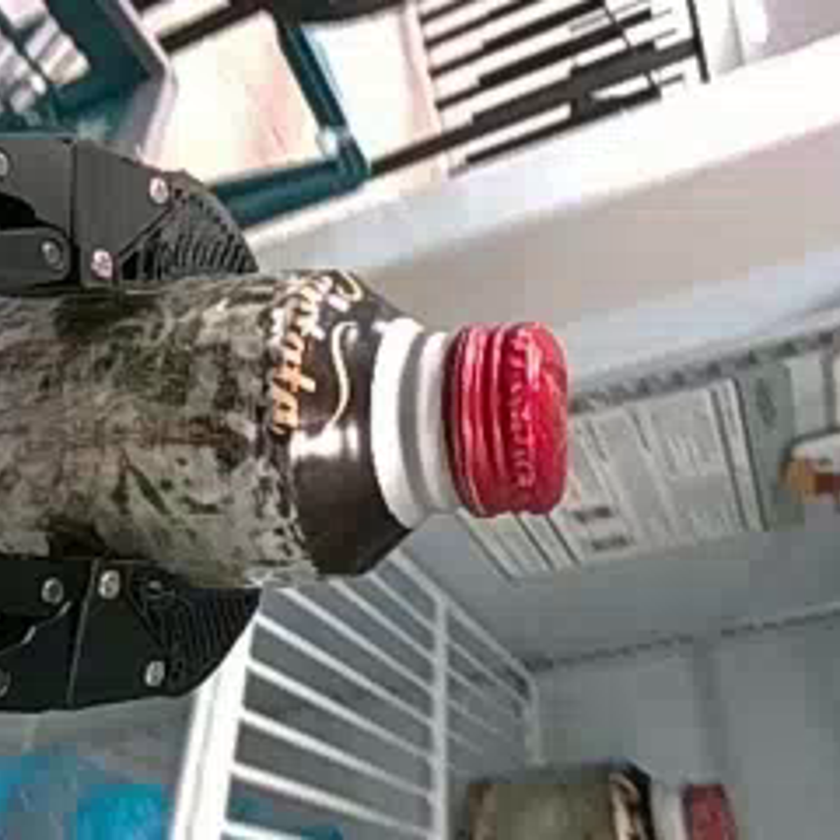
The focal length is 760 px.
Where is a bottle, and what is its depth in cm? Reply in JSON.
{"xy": [222, 428], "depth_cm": 12.0}
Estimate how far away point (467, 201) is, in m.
0.257
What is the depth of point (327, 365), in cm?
12.2
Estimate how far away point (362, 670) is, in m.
0.339
